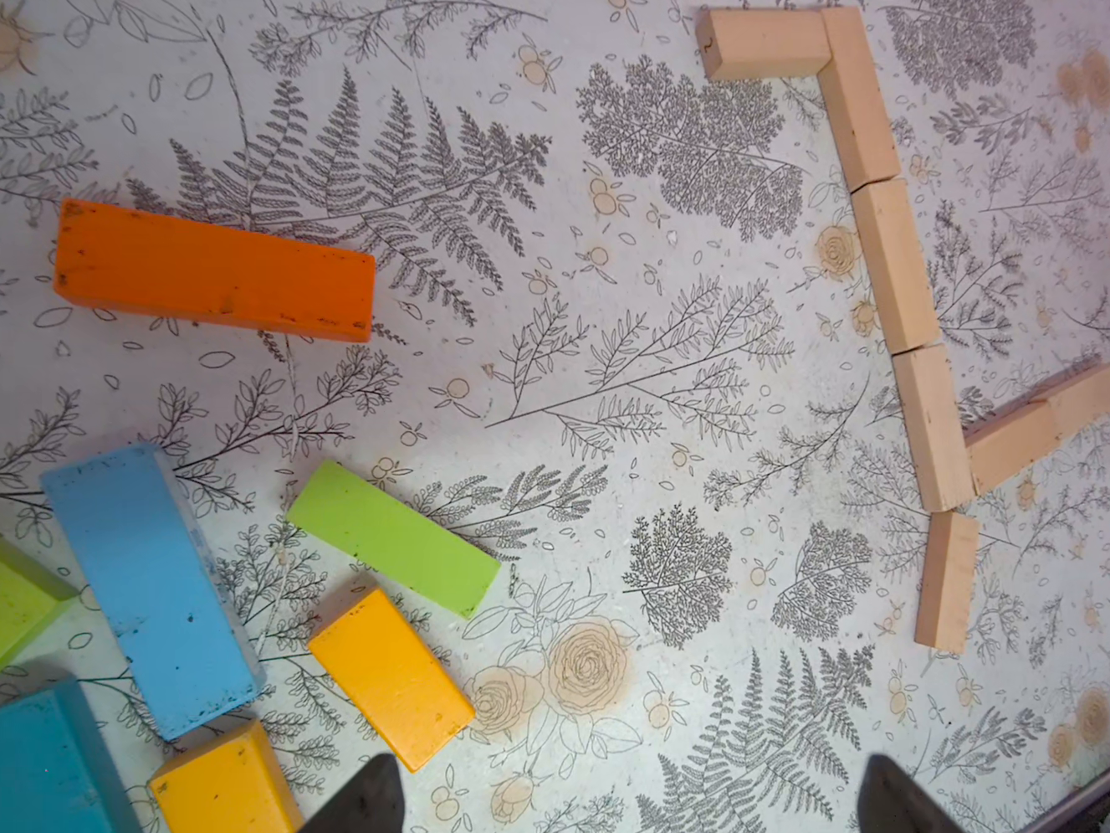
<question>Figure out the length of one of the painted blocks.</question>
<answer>about 86 mm</answer>
